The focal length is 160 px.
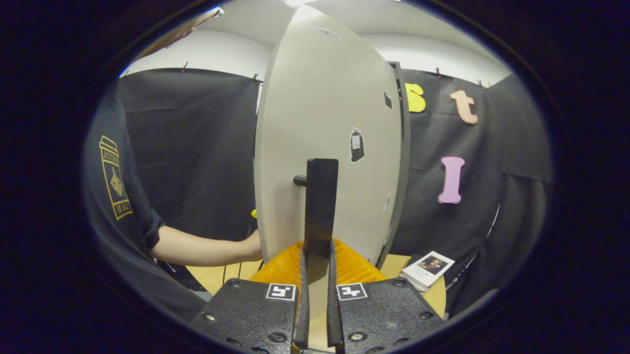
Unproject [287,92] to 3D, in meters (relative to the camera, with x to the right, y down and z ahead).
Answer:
(-0.027, -0.095, 0.127)

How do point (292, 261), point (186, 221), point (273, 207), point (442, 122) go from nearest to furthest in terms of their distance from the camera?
point (292, 261) → point (273, 207) → point (442, 122) → point (186, 221)

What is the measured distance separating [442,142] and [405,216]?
480mm

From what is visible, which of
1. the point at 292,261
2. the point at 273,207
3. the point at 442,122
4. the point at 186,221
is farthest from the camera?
the point at 186,221

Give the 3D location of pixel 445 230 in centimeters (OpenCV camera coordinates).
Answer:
(68.1, 29.9, 58.9)

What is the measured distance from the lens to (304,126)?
0.143m

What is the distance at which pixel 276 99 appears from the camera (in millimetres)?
122

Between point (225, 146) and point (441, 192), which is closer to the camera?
point (441, 192)

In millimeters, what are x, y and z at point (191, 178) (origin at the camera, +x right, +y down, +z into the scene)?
(-775, -16, 758)

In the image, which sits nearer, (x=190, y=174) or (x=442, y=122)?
(x=442, y=122)

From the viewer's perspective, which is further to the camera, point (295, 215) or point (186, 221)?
point (186, 221)

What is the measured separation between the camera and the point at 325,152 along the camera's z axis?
163mm

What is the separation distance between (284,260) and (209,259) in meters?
0.212

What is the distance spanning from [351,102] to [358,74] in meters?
0.066

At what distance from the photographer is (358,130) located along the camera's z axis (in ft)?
0.618

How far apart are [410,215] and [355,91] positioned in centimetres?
75.3

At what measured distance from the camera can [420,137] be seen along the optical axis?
66.3cm

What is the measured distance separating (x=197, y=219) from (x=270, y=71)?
1062 mm

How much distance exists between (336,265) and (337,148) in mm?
133

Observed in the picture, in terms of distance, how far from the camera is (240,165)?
867mm

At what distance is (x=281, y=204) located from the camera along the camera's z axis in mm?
137

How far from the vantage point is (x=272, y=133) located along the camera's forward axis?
0.126 m

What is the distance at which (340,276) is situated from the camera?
84 mm
